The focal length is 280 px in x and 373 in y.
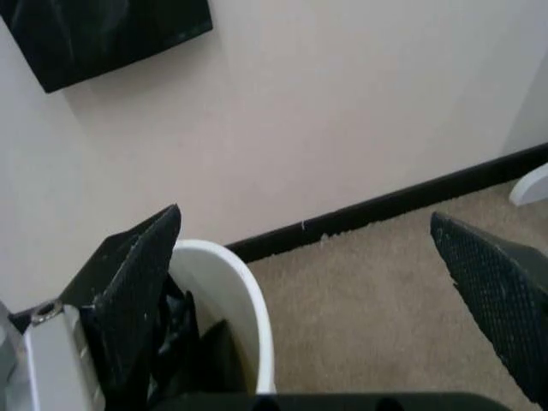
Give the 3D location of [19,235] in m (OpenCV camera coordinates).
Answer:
(-0.571, 0.046, 0.628)

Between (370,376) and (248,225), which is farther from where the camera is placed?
(248,225)

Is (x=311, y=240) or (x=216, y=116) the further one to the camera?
(x=311, y=240)

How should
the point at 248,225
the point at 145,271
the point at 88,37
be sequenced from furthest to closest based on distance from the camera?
the point at 248,225
the point at 88,37
the point at 145,271

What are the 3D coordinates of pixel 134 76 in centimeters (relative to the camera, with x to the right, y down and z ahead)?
(-24.9, -18.2, 51.0)

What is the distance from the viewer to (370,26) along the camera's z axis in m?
0.494

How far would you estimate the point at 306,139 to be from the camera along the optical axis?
58.3 centimetres

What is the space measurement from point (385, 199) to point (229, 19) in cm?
45.3

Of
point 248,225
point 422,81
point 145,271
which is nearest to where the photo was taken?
point 145,271

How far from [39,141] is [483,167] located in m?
0.957

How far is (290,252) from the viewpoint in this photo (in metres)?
0.695

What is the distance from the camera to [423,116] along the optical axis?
57.5 centimetres

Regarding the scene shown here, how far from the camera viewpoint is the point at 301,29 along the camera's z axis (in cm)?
49.0

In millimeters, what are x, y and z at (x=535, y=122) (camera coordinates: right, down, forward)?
(580, -140, 596)

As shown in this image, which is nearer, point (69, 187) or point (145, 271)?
point (145, 271)

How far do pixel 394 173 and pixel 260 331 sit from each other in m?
0.508

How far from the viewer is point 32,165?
0.562 meters

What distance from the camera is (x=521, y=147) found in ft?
2.038

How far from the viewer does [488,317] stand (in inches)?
3.46

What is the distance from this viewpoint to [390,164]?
0.621 metres

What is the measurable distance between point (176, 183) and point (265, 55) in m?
0.278

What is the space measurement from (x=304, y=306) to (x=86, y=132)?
0.513 metres

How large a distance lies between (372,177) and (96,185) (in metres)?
0.611
